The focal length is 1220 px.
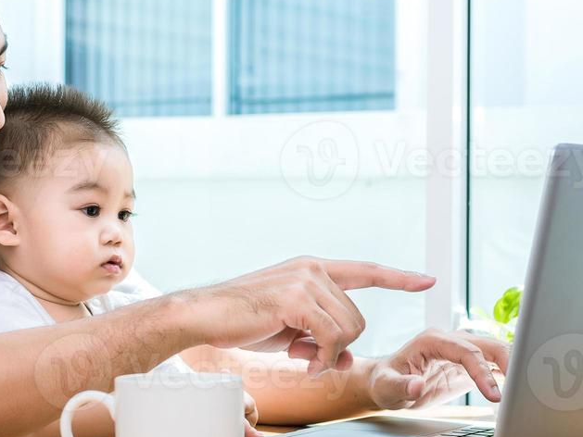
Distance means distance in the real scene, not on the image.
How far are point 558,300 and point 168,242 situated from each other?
2.01 meters

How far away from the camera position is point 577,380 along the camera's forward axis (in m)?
0.98

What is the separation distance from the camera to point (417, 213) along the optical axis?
104 inches

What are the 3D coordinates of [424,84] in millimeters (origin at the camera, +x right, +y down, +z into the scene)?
(285, -290, 2694)

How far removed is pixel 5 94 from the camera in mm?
1446

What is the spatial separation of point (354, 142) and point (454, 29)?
0.33m

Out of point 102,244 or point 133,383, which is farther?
point 102,244

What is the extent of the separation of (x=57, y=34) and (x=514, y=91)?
1173mm

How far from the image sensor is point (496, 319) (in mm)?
2323

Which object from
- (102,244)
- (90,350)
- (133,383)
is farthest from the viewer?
(102,244)

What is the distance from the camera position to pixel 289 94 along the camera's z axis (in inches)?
113

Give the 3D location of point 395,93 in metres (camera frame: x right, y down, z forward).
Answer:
(0.23, -0.28, 2.76)

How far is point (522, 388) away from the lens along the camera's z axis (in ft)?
2.87

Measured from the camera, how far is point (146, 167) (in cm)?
286

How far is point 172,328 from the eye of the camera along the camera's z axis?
1.04 m

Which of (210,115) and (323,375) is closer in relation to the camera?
(323,375)

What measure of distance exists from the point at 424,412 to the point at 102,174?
1.68ft

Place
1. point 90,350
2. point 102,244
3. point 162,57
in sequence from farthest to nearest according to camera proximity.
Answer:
point 162,57, point 102,244, point 90,350

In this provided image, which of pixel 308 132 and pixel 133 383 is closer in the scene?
pixel 133 383

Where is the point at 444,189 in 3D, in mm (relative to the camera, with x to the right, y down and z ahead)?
(304, -59, 2517)

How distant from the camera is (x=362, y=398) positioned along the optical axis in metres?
1.42

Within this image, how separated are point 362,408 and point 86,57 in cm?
182

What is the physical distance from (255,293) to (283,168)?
1.71 meters
